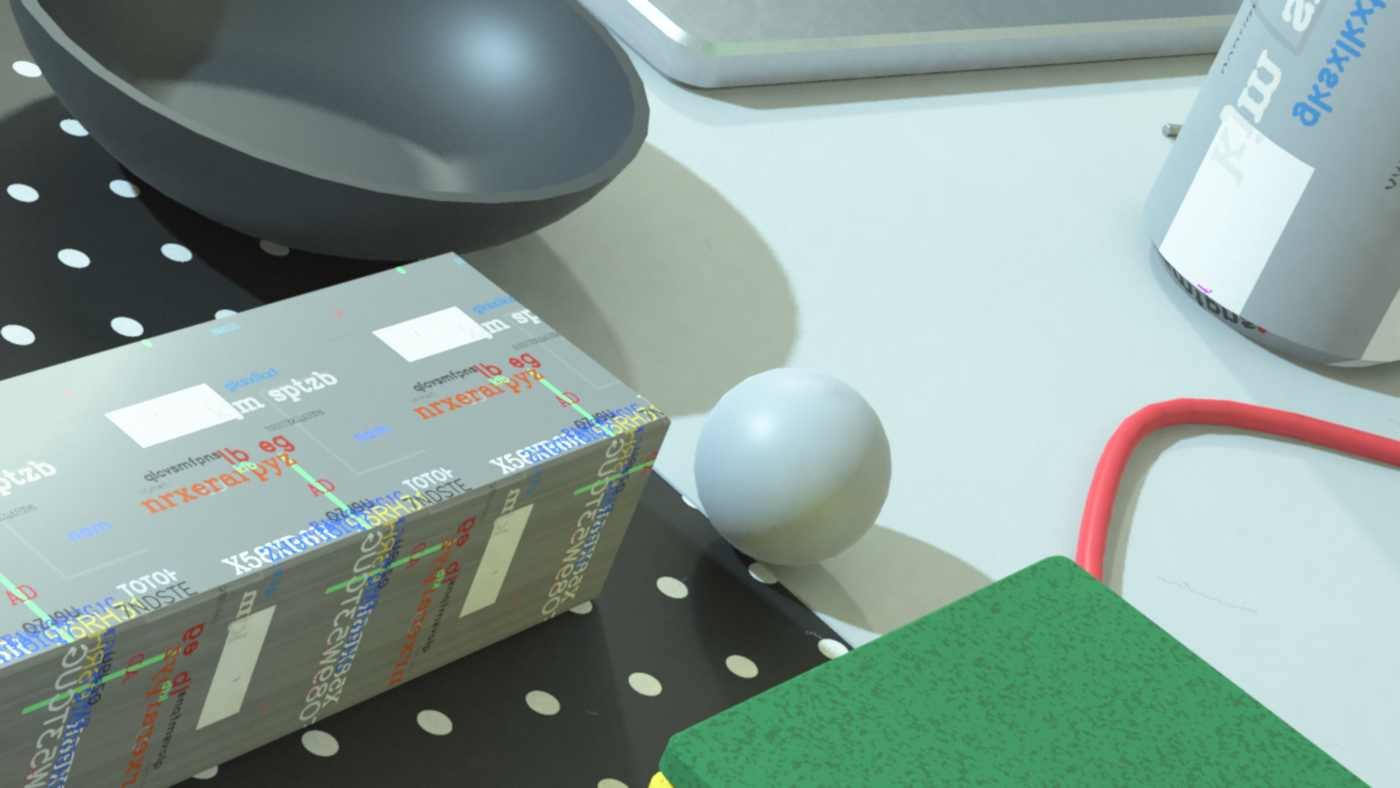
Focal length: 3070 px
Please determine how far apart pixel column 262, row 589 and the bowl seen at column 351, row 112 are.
about 0.202 m
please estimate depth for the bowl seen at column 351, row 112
about 0.597 m
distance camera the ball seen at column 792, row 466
about 0.502 m
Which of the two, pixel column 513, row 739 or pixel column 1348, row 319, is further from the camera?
pixel column 1348, row 319
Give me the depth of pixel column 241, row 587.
about 0.407 m
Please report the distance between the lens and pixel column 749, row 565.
about 0.522 m
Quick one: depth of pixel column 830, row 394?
about 0.509 m
